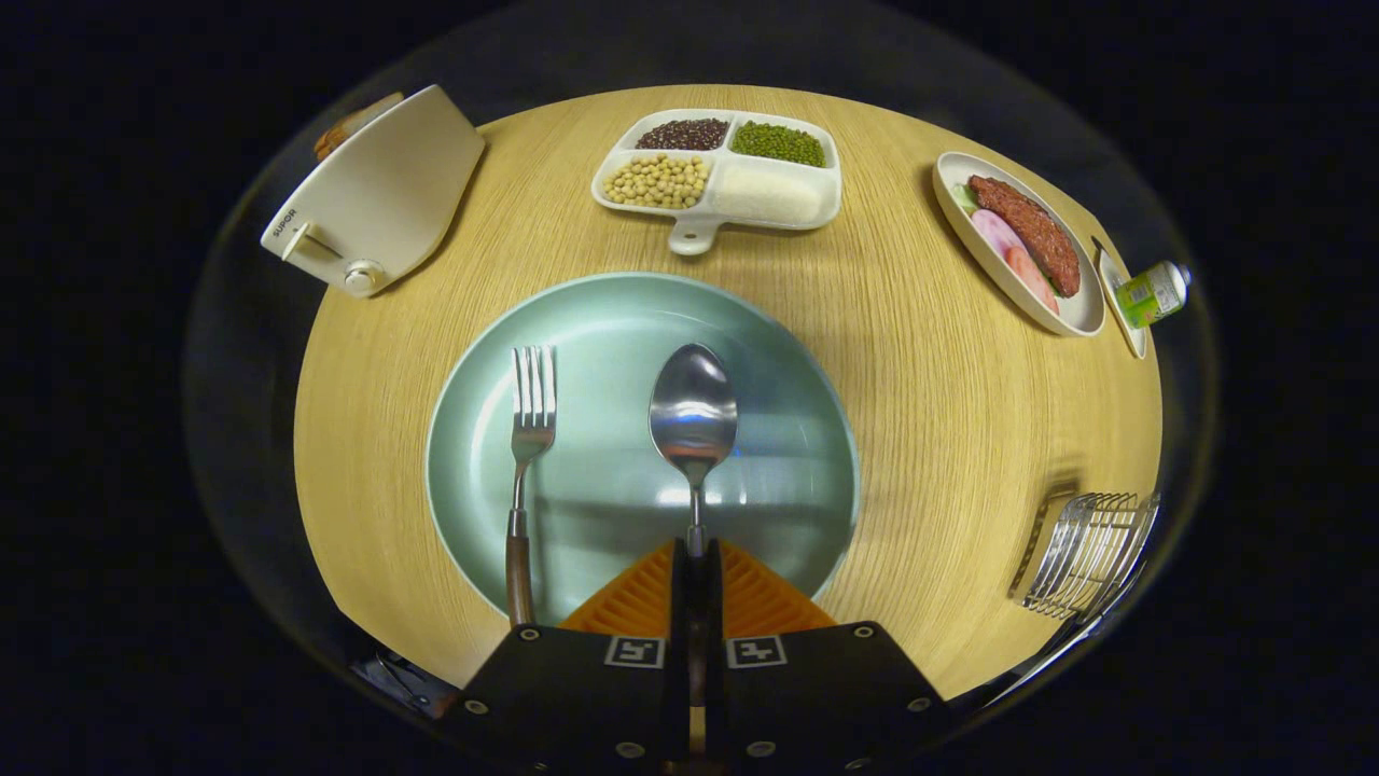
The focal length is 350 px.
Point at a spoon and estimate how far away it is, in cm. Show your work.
Location: (692, 416)
Edge pixels: (658, 450), (730, 450)
Span in the image = 730 - 658 = 72 px
Actual span ≈ 3.1 cm
Depth = focal length · actual span / span in the image = 350 · 3.1 / 72 = 15.1 cm
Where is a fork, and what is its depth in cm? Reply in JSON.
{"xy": [533, 359], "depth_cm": 17.1}
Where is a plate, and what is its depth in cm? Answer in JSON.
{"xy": [615, 319], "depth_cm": 17.1}
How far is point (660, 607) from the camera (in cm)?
8.9
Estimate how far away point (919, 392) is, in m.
0.167
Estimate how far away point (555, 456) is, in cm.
16.9
